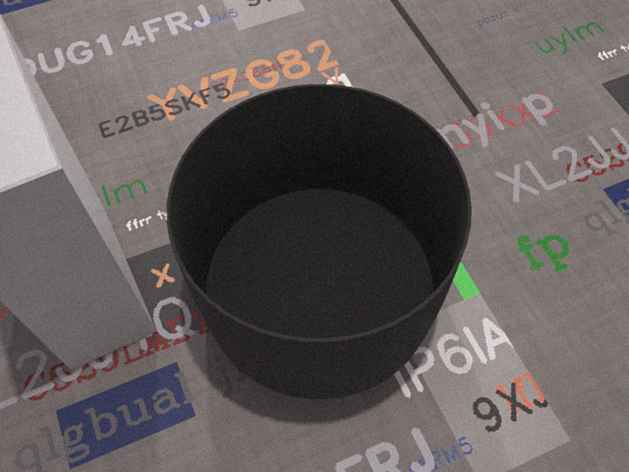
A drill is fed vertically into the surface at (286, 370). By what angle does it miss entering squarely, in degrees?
88
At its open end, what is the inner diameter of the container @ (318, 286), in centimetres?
11
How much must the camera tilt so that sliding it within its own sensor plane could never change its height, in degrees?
30
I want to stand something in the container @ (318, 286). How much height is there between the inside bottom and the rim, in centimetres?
7
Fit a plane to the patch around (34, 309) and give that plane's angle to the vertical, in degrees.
0
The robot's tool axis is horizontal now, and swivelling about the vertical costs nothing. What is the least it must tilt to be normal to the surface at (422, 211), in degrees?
3
